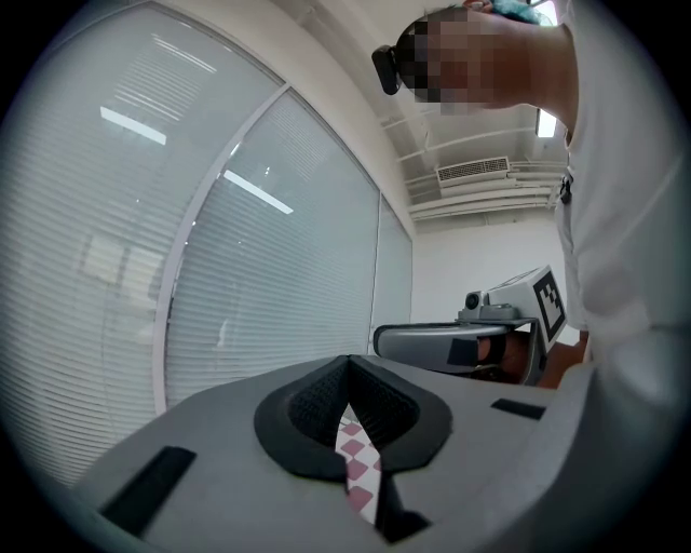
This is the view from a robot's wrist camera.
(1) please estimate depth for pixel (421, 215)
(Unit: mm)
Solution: Roughly 2076 millimetres.
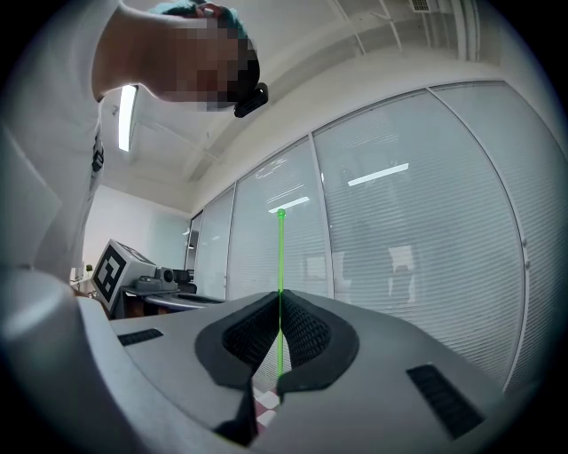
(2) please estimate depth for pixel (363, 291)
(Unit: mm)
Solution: Roughly 544 millimetres.
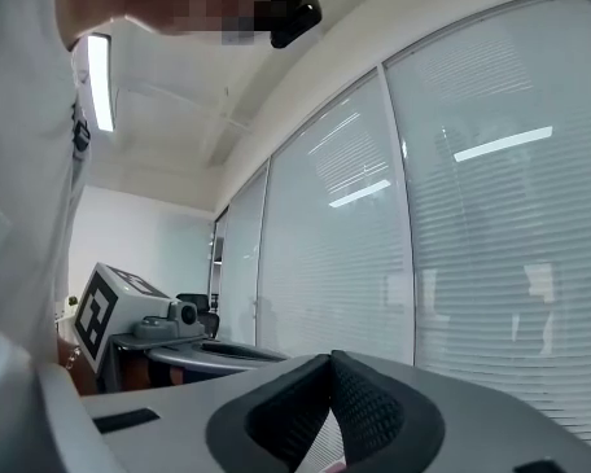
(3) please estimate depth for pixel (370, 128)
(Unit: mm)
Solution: Roughly 740 millimetres.
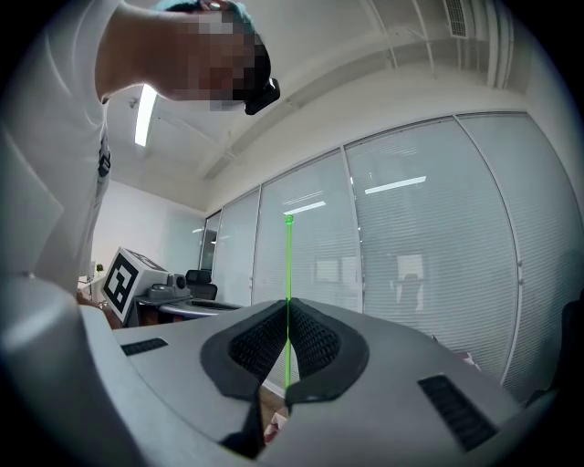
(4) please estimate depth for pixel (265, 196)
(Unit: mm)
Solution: Roughly 1564 millimetres.
